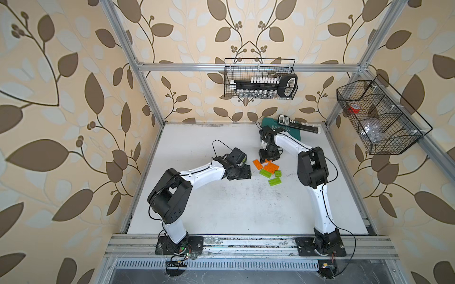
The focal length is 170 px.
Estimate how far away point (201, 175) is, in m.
0.552
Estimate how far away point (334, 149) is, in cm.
110.8
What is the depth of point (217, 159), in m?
0.667
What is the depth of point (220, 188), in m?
0.930
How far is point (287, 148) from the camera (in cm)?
71.0
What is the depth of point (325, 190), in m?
0.638
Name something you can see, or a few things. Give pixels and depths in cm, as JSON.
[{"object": "aluminium front rail", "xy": [270, 247], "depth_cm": 76.6}, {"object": "socket rail on case", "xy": [282, 119], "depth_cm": 116.0}]
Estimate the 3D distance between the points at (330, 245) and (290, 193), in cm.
29.0
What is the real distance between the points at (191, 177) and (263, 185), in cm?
52.3
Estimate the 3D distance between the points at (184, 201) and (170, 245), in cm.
35.3
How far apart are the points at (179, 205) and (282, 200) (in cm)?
59.1
